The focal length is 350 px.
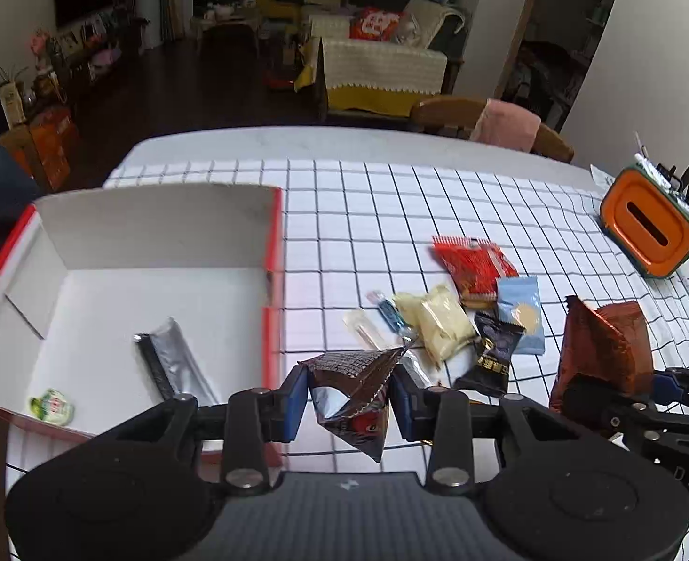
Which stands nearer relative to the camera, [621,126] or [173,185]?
[173,185]

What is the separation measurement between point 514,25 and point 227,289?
7.543 feet

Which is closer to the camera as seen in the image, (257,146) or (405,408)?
(405,408)

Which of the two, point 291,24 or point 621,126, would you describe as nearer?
point 621,126

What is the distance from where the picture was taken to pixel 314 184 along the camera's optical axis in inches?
18.64

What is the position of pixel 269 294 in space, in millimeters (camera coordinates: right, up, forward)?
(-50, -9, 234)

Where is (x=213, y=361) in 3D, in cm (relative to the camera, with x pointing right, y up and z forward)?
(-11.9, -7.2, 29.8)

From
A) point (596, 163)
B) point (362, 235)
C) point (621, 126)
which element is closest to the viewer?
point (362, 235)

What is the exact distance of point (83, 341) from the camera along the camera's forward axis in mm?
284

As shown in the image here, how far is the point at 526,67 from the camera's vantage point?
2.677 metres

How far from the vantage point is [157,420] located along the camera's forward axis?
82 mm

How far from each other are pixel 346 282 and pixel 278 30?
175.06 inches

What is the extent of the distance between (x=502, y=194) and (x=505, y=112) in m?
0.361

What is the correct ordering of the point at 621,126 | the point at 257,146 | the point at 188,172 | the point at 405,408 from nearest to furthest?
the point at 405,408 → the point at 188,172 → the point at 257,146 → the point at 621,126

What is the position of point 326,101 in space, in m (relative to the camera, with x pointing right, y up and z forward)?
(-0.108, 1.031, 1.841)

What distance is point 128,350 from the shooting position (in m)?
0.290

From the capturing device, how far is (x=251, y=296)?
344mm

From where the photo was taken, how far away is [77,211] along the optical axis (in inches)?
10.85

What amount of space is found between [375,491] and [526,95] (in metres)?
3.836

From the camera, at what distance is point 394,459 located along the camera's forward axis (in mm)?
265

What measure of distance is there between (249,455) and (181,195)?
0.277 meters

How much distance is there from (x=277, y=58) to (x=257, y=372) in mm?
3024

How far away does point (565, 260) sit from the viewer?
45.0cm
